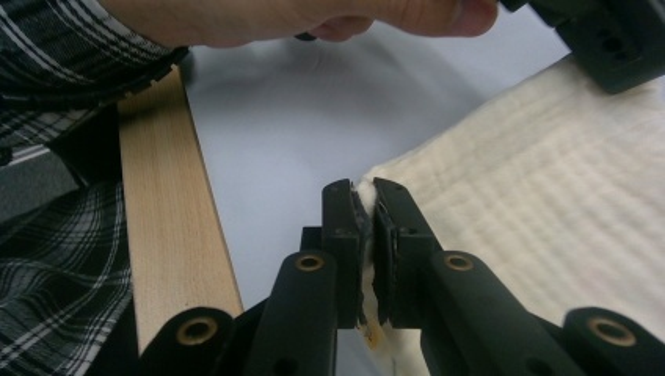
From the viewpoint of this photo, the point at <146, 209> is 162 mm away.
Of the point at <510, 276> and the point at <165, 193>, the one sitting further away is the point at <165, 193>.
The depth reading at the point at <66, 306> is 201 mm.
